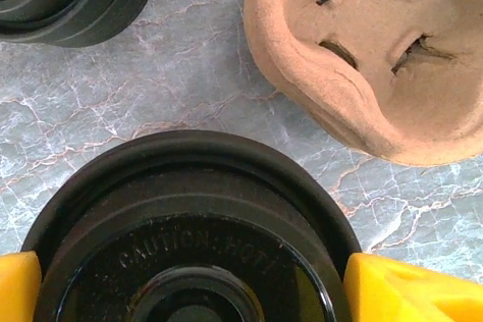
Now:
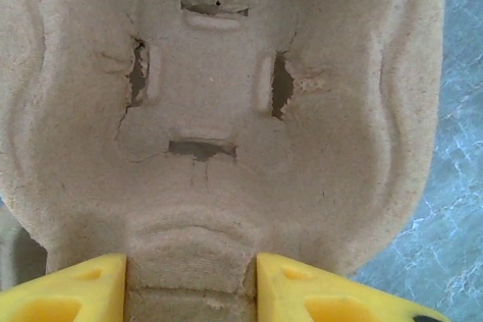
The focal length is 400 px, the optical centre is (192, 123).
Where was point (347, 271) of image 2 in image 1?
moved
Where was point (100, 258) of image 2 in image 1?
moved
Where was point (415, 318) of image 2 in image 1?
on the gripper
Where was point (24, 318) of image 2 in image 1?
on the gripper
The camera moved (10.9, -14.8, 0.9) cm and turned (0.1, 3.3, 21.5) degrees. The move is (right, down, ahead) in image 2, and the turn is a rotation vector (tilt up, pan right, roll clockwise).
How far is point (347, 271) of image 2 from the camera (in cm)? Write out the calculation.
Match in image 1: it moved, so can't triangulate
Estimated depth ≈ 9.0 cm
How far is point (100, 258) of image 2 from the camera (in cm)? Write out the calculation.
Match in image 1: it moved, so can't triangulate
Estimated depth ≈ 8.5 cm
